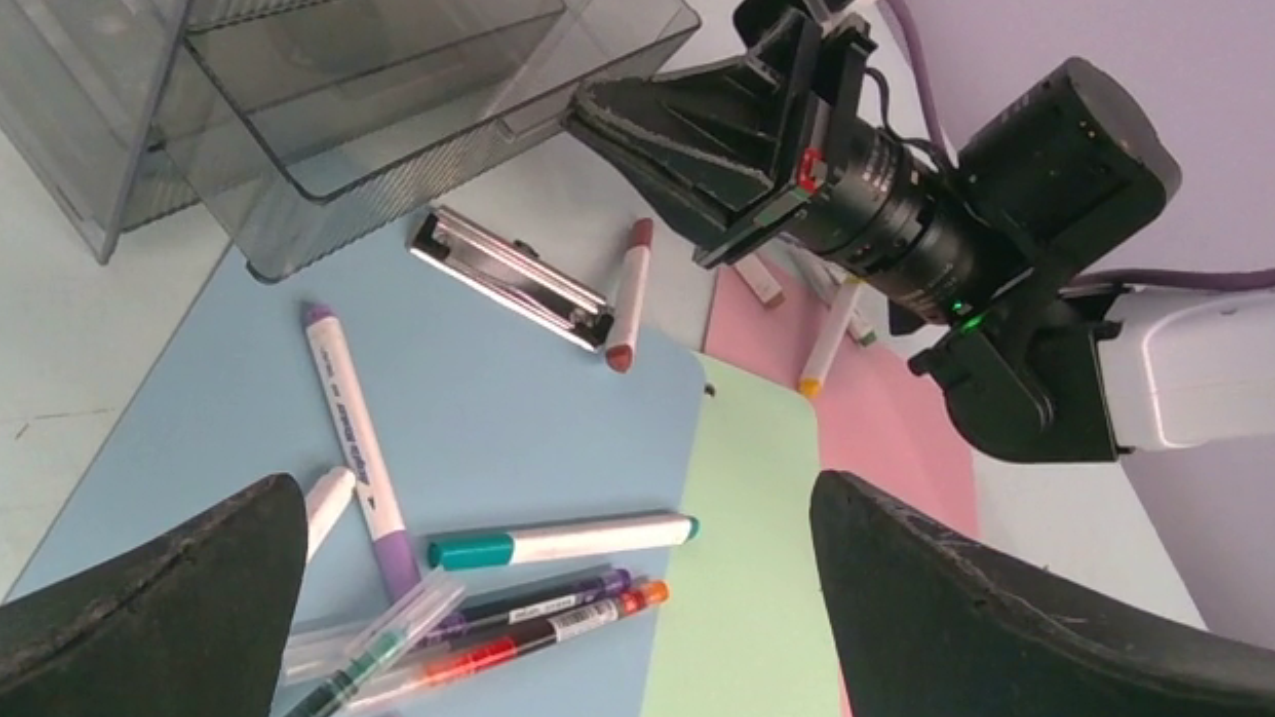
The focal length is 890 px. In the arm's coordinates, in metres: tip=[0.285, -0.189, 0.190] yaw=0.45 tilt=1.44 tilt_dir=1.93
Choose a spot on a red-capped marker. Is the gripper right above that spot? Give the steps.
Red-capped marker: pixel (627, 305)
Where the gripper would land: (257, 680)
Gap right in the image ≈ 0.136 m
Gap up in the image ≈ 0.182 m
Image right, in the arm's axes = (cos(yaw), sin(yaw)) = (cos(0.45), sin(0.45)) = (0.900, 0.435)
Image up, in the arm's axes = (-sin(yaw), cos(yaw)) = (-0.435, 0.900)
Move = gap right * image right + gap up * image up = 0.136 * (0.900, 0.435) + 0.182 * (-0.435, 0.900) = (0.043, 0.223) m
Goal = tip + move = (0.285, -0.189) + (0.043, 0.223) = (0.328, 0.034) m
Distance to move = sqrt(0.043^2 + 0.223^2) = 0.227 m
Lined up (within 0.02 m)? 0.227 >= 0.02, so no
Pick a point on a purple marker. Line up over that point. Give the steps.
Purple marker: pixel (337, 376)
Where the gripper would land: (257, 680)
Gap right in the image ≈ 0.008 m
Gap up in the image ≈ 0.108 m
Image right, in the arm's axes = (cos(yaw), sin(yaw)) = (cos(0.45), sin(0.45)) = (0.900, 0.435)
Image up, in the arm's axes = (-sin(yaw), cos(yaw)) = (-0.435, 0.900)
Move = gap right * image right + gap up * image up = 0.008 * (0.900, 0.435) + 0.108 * (-0.435, 0.900) = (-0.040, 0.101) m
Goal = tip + move = (0.285, -0.189) + (-0.040, 0.101) = (0.245, -0.088) m
Distance to move = sqrt((-0.040)^2 + 0.101^2) = 0.109 m
Lined up before moving (within 0.02 m)? 0.109 >= 0.02, so no
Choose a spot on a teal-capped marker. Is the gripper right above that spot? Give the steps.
Teal-capped marker: pixel (651, 531)
Where the gripper would land: (257, 680)
Gap right in the image ≈ 0.147 m
Gap up in the image ≈ 0.074 m
Image right, in the arm's axes = (cos(yaw), sin(yaw)) = (cos(0.45), sin(0.45)) = (0.900, 0.435)
Image up, in the arm's axes = (-sin(yaw), cos(yaw)) = (-0.435, 0.900)
Move = gap right * image right + gap up * image up = 0.147 * (0.900, 0.435) + 0.074 * (-0.435, 0.900) = (0.100, 0.131) m
Goal = tip + move = (0.285, -0.189) + (0.100, 0.131) = (0.385, -0.058) m
Distance to move = sqrt(0.100^2 + 0.131^2) = 0.165 m
Lined up (within 0.02 m)? 0.165 >= 0.02, so no
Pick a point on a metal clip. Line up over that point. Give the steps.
Metal clip: pixel (495, 263)
Where the gripper would land: (257, 680)
Gap right in the image ≈ 0.070 m
Gap up in the image ≈ 0.185 m
Image right, in the arm's axes = (cos(yaw), sin(yaw)) = (cos(0.45), sin(0.45)) = (0.900, 0.435)
Image up, in the arm's axes = (-sin(yaw), cos(yaw)) = (-0.435, 0.900)
Move = gap right * image right + gap up * image up = 0.070 * (0.900, 0.435) + 0.185 * (-0.435, 0.900) = (-0.017, 0.197) m
Goal = tip + move = (0.285, -0.189) + (-0.017, 0.197) = (0.268, 0.008) m
Distance to move = sqrt((-0.017)^2 + 0.197^2) = 0.198 m
Lined up before moving (within 0.02 m)? 0.198 >= 0.02, so no
